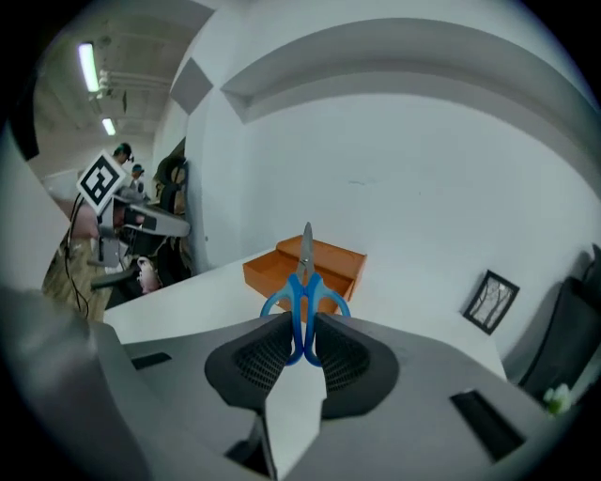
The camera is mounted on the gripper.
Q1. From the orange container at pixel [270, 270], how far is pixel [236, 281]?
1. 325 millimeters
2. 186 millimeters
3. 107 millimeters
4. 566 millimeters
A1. 3.

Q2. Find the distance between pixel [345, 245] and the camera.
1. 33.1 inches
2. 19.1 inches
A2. 2.

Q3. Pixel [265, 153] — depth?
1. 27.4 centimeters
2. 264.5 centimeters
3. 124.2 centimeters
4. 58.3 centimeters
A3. 4.

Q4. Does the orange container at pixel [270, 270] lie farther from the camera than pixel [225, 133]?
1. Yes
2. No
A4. 2.

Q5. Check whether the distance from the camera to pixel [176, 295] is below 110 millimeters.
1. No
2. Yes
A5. 1.

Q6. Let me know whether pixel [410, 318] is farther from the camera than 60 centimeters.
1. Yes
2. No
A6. 2.

